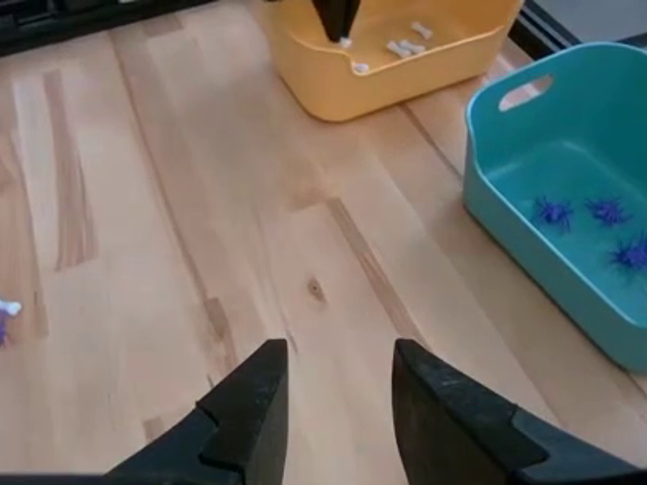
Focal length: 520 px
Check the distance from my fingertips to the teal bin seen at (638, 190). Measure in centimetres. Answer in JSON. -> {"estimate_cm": 35.7}
